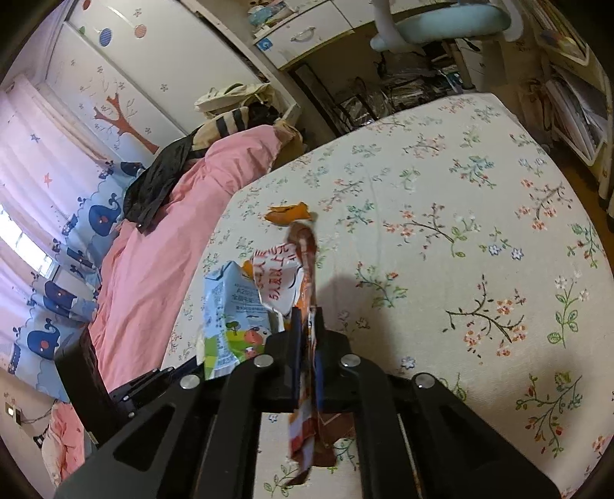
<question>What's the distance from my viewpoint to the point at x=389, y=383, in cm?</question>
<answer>6.5 centimetres.</answer>
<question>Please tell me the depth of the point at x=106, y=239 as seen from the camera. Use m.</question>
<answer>I'd estimate 1.084 metres.</answer>
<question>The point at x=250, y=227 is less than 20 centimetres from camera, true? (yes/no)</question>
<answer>no</answer>
